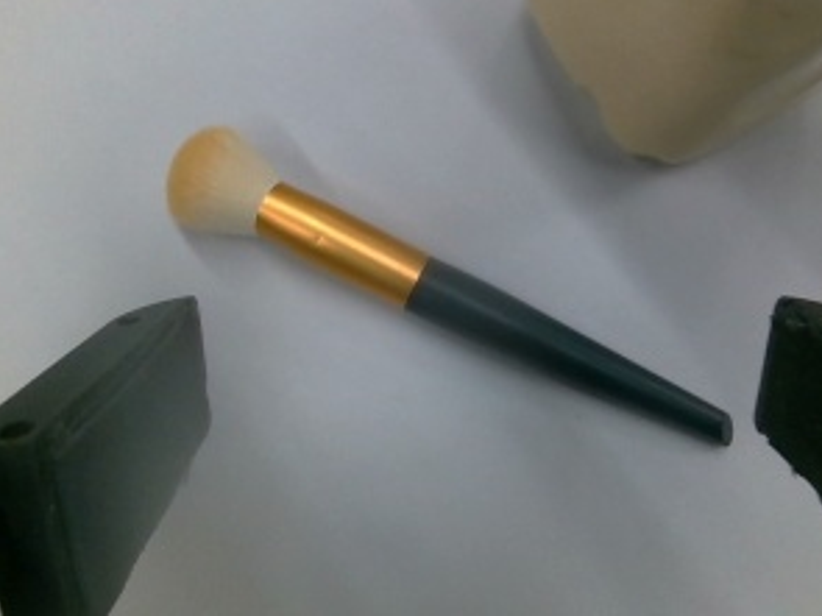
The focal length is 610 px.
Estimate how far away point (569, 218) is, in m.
0.182
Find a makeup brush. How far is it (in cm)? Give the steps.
Position in the image: (229, 199)
Endpoints: (173, 161), (729, 439)
Apparent size = √((729 − 173)² + (439 − 161)²) = 622 px
Actual size ≈ 16.9 cm
Depth = focal length × actual size / apparent size = 610 × 16.9 / 622 = 16.6 cm
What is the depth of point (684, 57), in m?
0.134
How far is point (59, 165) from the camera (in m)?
0.183
